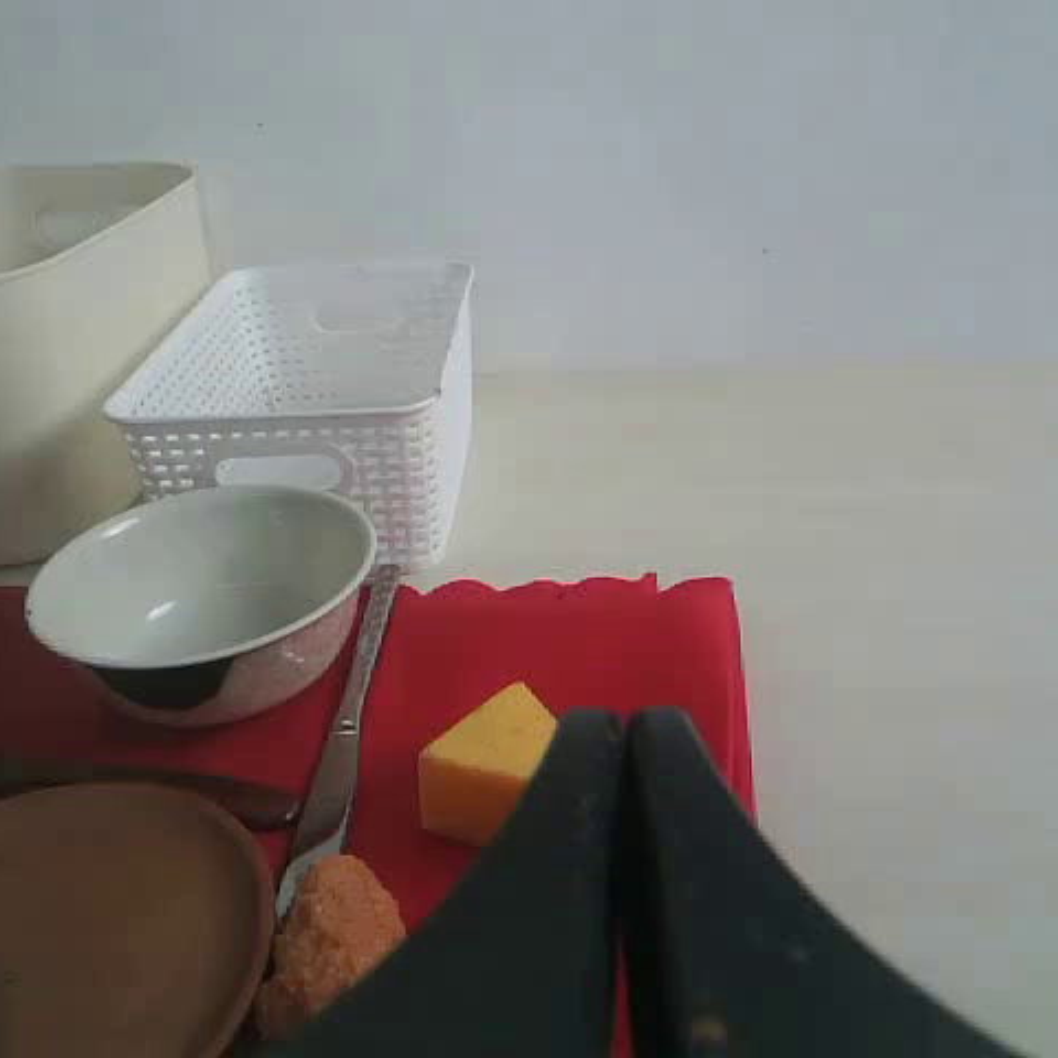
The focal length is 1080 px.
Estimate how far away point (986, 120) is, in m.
0.63
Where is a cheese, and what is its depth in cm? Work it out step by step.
Location: (486, 761)
Endpoints: (433, 831), (528, 688)
Span in the image = √((528 - 433)² + (831 - 688)²) = 172 px
Physical span ≈ 5.5 cm
Depth = focal length · physical span / span in the image = 1080 · 5.5 / 172 = 34.5 cm
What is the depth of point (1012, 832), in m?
0.36
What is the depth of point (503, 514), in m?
0.55
